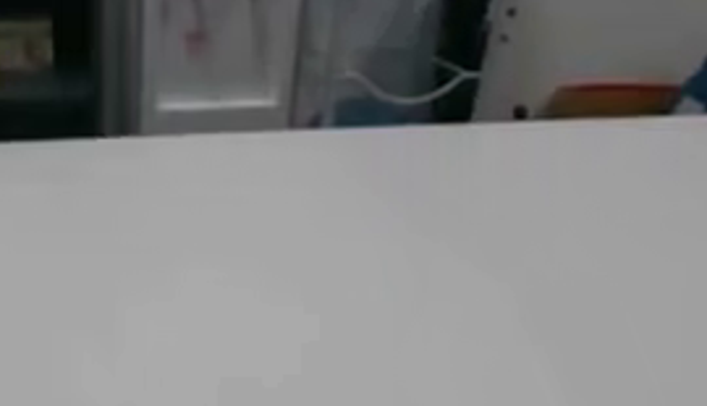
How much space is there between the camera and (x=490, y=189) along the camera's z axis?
0.616 m

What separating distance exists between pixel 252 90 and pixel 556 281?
123.2 cm

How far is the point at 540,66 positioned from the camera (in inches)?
90.72

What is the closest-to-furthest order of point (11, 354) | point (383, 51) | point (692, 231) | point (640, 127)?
1. point (11, 354)
2. point (692, 231)
3. point (640, 127)
4. point (383, 51)

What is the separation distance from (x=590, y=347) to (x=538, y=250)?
0.098 meters

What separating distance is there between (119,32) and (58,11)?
21.7 cm

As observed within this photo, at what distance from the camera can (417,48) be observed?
2.137 m

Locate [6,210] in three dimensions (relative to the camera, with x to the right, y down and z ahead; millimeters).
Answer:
(-211, 3, 502)

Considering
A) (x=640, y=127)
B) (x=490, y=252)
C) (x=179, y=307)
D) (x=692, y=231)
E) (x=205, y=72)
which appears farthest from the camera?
(x=205, y=72)

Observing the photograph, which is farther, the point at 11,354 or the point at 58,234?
the point at 58,234

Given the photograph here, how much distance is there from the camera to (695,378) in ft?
1.457

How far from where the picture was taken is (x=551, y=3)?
7.362 ft

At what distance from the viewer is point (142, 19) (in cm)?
152.5

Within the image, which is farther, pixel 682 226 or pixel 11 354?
pixel 682 226

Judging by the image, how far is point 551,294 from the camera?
1.635 feet

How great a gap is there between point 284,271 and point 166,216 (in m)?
0.090

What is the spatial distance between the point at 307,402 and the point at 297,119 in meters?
1.549

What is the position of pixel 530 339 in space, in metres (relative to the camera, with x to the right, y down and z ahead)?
(0.087, 0.069, 0.457)

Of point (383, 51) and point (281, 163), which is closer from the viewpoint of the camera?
point (281, 163)

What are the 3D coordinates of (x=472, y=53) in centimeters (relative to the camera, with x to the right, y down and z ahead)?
(24.2, -31.4, 197.8)

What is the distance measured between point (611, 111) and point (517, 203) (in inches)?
72.41

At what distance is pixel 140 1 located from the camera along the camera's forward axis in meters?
1.521

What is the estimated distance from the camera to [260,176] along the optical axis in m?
0.590
